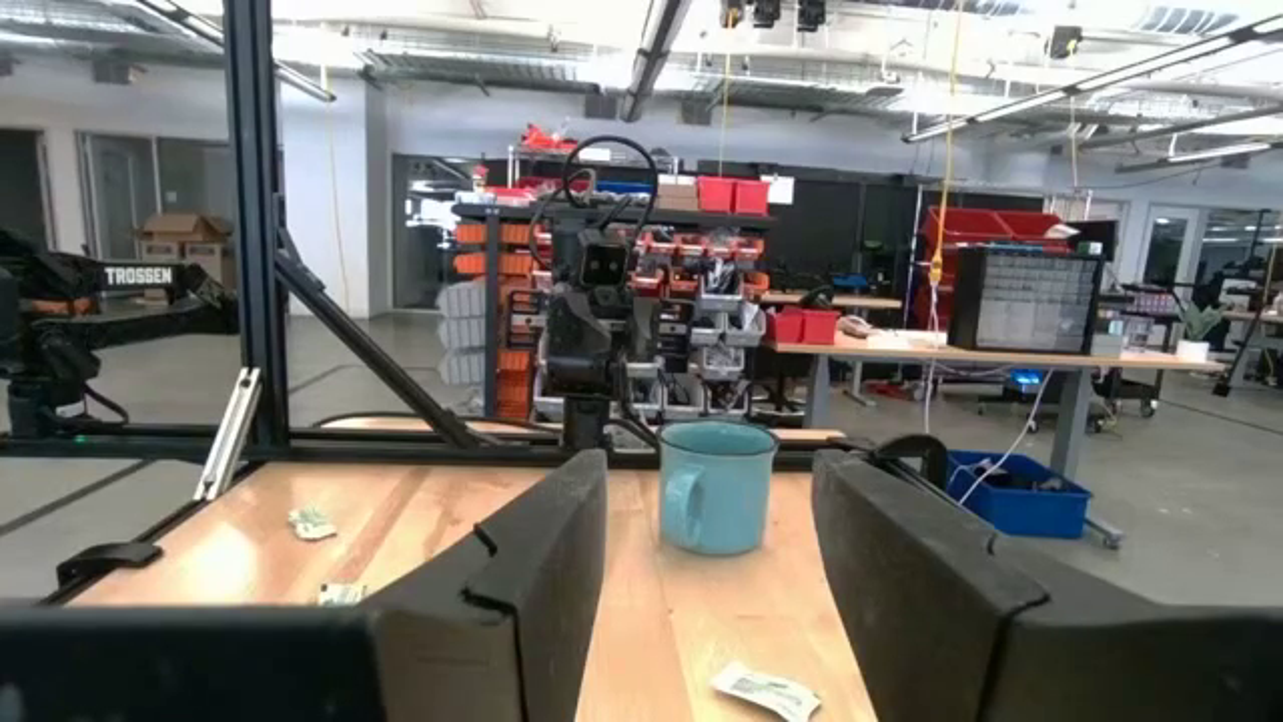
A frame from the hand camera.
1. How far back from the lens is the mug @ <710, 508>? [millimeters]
547 mm
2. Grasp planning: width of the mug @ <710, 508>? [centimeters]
9 cm
